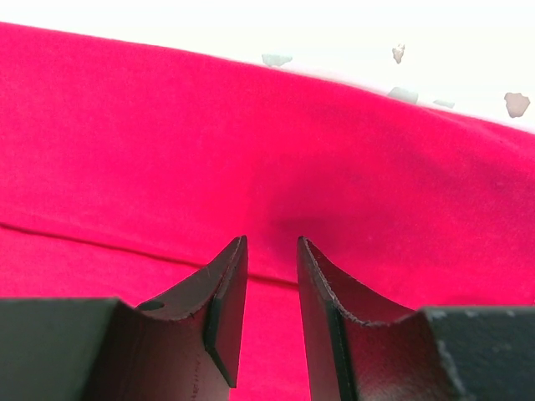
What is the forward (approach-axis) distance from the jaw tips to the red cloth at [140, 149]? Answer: 49 millimeters
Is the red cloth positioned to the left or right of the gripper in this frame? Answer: left
